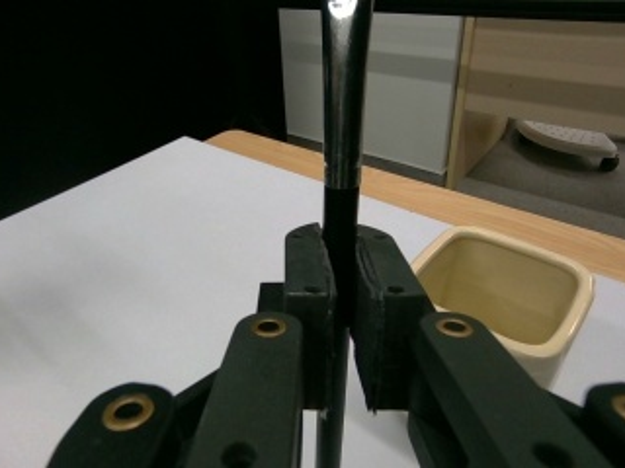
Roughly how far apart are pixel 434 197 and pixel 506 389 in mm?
478

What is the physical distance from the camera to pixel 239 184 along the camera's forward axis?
53.8 centimetres

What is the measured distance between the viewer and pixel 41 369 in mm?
318

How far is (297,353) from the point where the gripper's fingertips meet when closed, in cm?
5.0

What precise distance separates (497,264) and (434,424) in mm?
203

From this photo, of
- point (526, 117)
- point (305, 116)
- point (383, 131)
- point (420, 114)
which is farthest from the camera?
point (305, 116)

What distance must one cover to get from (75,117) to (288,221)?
36.86 inches

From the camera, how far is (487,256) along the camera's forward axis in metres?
0.254

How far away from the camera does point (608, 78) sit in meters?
1.170

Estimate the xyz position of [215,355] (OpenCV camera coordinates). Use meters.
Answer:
(-0.074, 0.093, 0.321)

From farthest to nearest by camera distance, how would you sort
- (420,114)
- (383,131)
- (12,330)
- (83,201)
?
(383,131)
(420,114)
(83,201)
(12,330)

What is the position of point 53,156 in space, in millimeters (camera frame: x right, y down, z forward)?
(-688, -205, 1097)

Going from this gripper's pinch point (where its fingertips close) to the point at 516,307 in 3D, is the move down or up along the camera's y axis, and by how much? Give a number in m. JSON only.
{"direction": "down", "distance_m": 0.036}

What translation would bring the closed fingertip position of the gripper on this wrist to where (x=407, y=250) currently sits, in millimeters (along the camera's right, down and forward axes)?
(85, 7, 296)

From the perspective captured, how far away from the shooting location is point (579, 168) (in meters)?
1.693

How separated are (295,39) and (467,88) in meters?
0.680

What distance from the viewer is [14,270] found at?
0.422m

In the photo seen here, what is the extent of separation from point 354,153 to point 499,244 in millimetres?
190

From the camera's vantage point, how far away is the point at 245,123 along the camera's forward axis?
159.4 centimetres

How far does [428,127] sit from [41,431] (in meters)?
1.487

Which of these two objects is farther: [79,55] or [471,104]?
[471,104]

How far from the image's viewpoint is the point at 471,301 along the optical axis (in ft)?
0.904

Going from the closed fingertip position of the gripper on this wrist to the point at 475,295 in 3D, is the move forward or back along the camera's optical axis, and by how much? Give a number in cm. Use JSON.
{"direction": "forward", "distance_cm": 15.9}

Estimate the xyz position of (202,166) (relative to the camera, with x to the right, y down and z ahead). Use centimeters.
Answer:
(-15.3, -9.4, 58.3)

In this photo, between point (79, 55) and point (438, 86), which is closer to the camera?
point (79, 55)

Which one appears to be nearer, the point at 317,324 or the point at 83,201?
the point at 317,324

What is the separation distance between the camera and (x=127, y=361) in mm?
321
